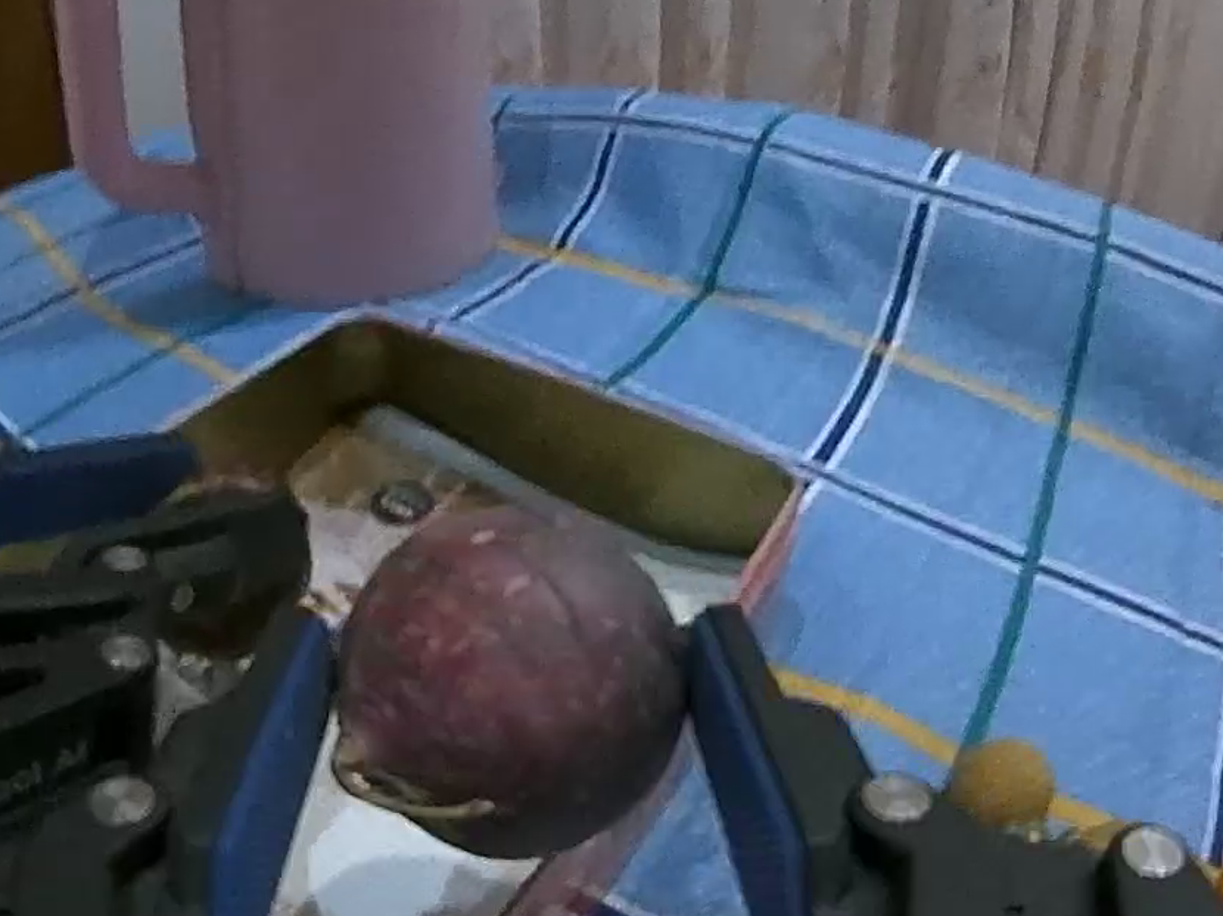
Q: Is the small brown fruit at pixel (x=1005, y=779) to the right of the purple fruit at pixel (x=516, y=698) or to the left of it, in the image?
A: Right
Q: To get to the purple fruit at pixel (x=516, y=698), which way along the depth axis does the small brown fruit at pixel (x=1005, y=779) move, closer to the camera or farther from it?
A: Closer
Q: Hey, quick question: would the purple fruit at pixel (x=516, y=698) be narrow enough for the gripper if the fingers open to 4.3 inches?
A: Yep
